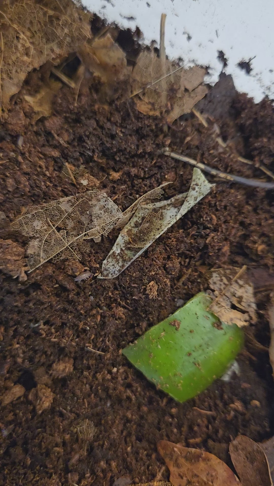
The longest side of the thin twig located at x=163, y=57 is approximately 0.035 metres.
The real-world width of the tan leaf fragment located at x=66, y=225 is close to 0.026 metres.
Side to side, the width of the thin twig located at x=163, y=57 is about 0.002 metres.
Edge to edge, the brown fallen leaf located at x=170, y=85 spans 0.029 metres.
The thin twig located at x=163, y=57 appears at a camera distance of 0.115 metres.
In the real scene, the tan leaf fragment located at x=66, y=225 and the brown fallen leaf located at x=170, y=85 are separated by 0.070 metres, point to point.
